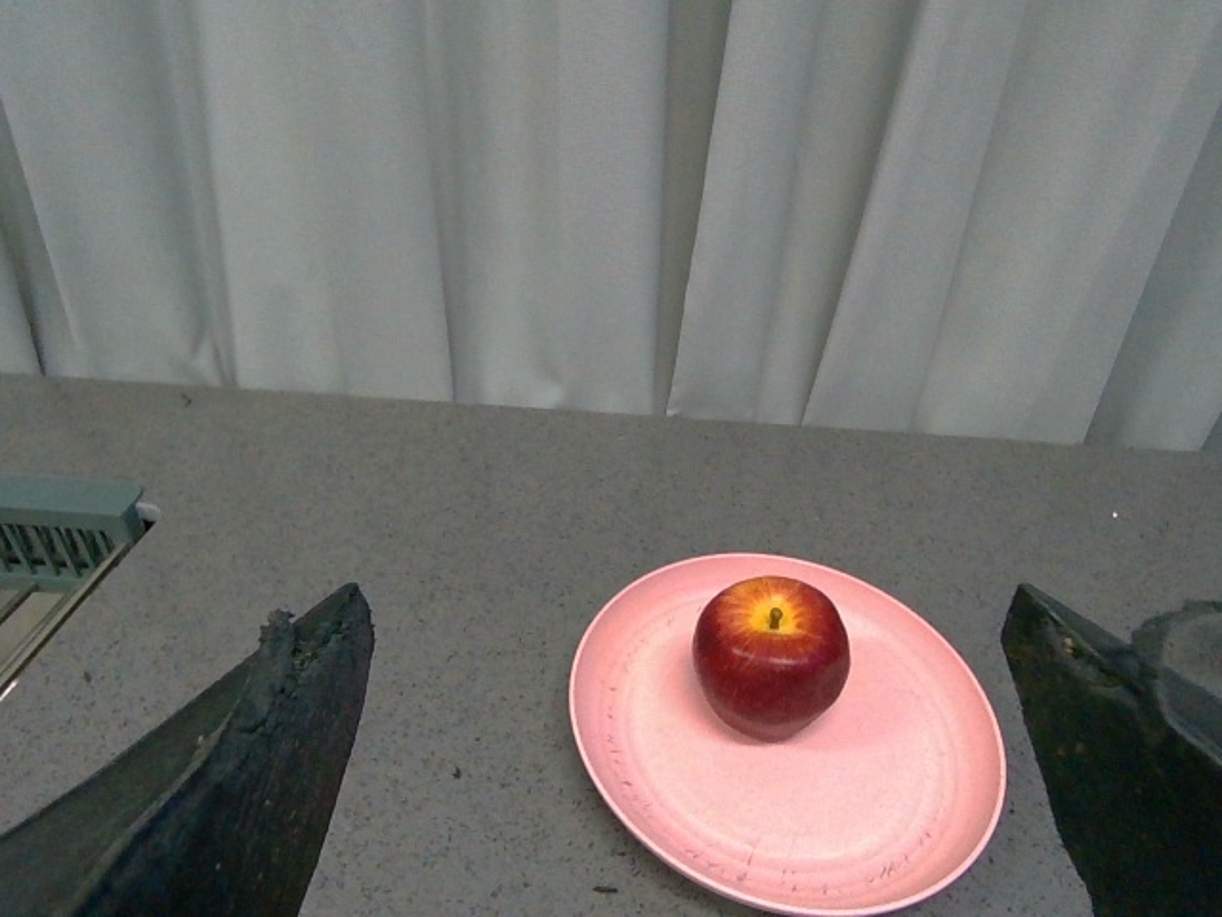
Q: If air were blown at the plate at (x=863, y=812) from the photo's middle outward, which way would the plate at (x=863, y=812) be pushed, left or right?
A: right
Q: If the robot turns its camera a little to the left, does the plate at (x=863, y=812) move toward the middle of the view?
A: no
